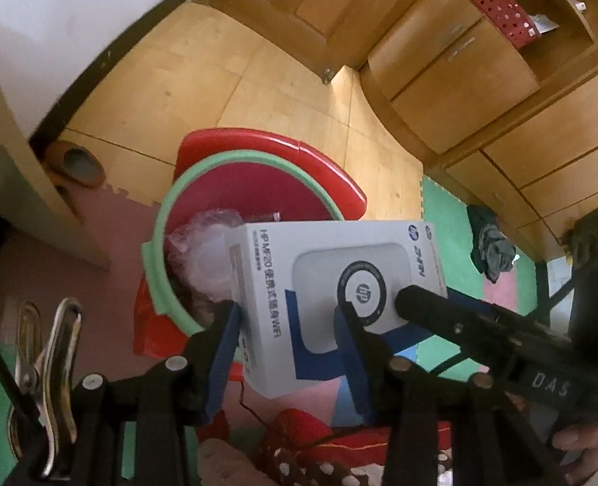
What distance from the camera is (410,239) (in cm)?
16.4

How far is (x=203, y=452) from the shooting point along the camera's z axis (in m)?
0.53

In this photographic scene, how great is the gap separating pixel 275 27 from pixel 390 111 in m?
0.67

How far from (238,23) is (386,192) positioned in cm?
108.4

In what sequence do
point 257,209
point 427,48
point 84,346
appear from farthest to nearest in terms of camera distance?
point 427,48 > point 84,346 > point 257,209

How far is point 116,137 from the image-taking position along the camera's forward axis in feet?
2.35

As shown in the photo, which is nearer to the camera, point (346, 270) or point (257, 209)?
point (346, 270)

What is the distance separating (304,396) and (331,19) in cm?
139.7

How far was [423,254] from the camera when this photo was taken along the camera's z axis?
0.17 meters

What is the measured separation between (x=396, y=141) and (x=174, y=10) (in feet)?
4.21

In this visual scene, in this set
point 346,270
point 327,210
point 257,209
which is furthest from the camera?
point 257,209

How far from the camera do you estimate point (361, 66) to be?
50.61 inches

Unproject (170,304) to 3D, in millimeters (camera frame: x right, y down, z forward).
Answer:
(-120, 58, 247)

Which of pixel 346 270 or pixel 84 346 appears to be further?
pixel 84 346

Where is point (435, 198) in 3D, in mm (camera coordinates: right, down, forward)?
(682, -218, 1307)

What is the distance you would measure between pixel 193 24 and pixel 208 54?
25.1 centimetres

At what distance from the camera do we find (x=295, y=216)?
42.9 centimetres

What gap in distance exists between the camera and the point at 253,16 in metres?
1.04

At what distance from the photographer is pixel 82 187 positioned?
63.4 cm

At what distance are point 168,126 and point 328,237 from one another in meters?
0.88

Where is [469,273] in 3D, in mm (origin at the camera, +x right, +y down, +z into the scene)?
(884, 160, 1294)

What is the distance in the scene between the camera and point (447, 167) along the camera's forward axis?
4.009 ft

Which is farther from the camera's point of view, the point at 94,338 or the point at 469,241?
the point at 469,241
